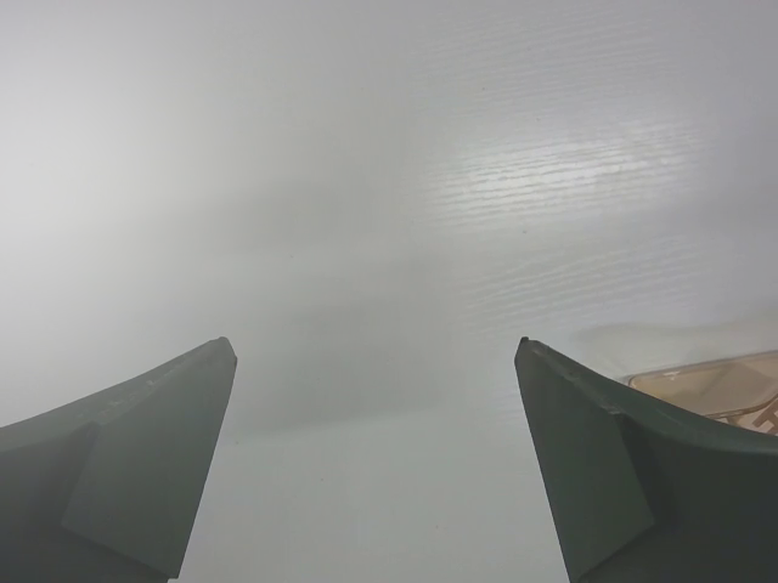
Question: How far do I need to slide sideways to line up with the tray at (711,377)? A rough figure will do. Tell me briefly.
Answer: 196 millimetres right, approximately.

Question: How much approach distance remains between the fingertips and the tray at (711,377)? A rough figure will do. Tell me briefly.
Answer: 58 millimetres.

